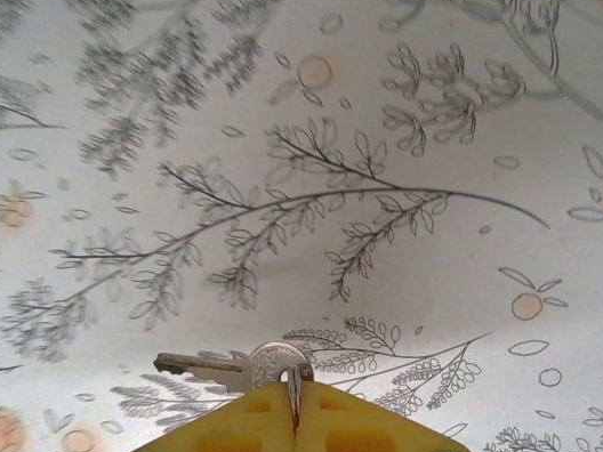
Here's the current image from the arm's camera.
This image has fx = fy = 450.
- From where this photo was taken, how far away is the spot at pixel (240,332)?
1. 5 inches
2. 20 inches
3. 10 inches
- 1
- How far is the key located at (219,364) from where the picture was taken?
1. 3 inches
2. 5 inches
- 2
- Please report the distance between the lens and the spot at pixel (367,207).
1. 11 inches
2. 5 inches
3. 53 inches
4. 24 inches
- 2
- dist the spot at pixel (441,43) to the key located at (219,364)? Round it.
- 4 inches
